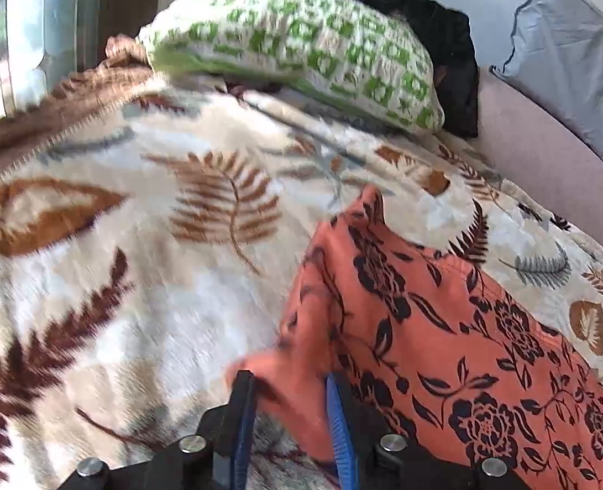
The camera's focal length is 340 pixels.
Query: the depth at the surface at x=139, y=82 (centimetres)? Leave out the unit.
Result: 47.2
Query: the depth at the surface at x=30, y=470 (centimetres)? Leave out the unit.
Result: 11.7
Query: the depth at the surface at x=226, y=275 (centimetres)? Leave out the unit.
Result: 24.9
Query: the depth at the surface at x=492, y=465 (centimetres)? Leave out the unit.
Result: 5.8
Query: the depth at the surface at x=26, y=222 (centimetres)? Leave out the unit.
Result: 22.5
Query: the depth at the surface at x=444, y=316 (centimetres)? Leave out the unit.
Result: 25.7
